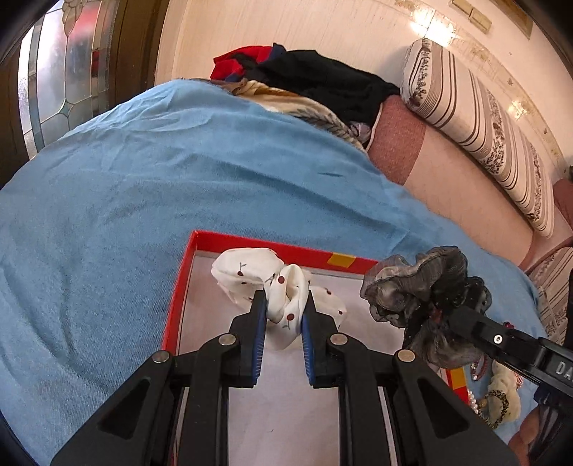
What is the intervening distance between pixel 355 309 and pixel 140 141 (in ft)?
1.143

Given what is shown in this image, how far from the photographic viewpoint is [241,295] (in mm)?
120

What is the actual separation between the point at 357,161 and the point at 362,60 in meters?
0.440

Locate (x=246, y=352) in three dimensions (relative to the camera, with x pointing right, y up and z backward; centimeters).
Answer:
(-1.4, -4.1, -7.2)

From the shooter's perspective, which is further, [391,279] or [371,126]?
[371,126]

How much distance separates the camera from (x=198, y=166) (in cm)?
24.7

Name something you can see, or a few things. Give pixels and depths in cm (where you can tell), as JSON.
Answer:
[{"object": "striped pillow", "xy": [476, 122]}, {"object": "blue blanket", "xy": [143, 179], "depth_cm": 20.5}, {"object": "shallow red box", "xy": [251, 243]}, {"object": "pink mattress", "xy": [448, 179], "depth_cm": 41.8}, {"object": "grey-black gauze scrunchie", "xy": [415, 283], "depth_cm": 12.7}]

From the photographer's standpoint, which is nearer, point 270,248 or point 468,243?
point 270,248

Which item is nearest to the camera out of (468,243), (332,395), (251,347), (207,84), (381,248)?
(251,347)

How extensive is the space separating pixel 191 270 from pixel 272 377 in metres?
0.098

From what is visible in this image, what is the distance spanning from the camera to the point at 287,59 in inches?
17.70

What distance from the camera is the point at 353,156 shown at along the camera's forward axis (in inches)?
16.04

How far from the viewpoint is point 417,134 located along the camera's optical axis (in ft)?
1.329

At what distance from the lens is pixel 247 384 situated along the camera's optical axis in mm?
64

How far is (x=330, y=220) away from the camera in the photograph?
26.3 cm

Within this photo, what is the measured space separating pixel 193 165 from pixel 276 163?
120 mm

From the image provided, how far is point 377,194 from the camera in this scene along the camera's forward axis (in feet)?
1.193

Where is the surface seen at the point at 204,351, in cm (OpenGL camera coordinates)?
(-3.0, -4.1, -7.0)
